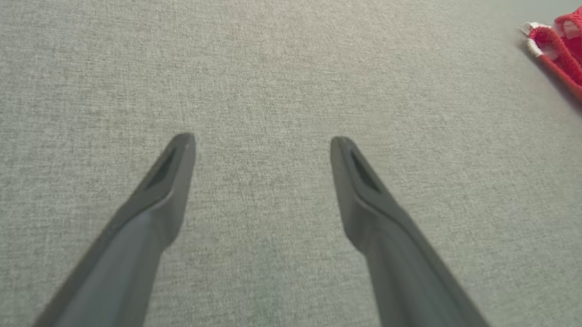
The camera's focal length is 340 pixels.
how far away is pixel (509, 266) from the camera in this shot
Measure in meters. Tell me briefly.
The z-distance from the camera to pixel (509, 266) is 0.199m.
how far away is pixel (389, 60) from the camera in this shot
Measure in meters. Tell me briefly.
The z-distance from the camera to pixel (389, 60) is 0.248m.
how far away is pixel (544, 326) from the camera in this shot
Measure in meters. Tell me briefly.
The z-distance from the camera to pixel (544, 326) is 0.195m.
